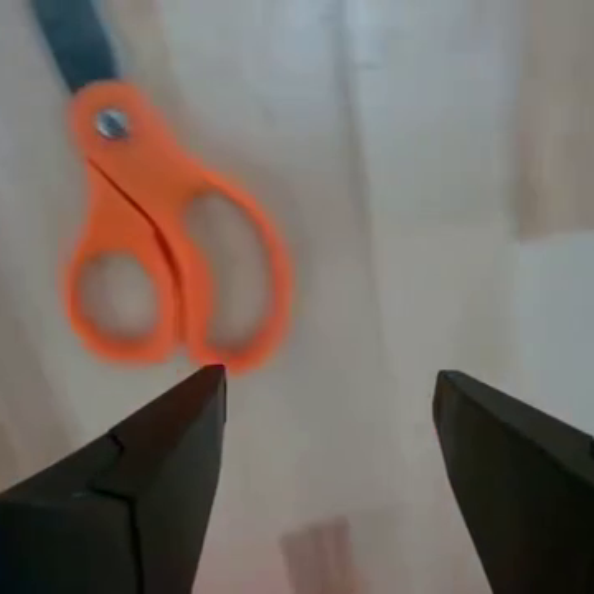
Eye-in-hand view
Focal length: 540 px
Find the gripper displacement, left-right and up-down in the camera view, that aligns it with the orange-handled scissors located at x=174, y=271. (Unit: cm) Left by 3.7 cm and up by 1.6 cm
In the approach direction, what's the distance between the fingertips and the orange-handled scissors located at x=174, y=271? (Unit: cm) 2.9 cm
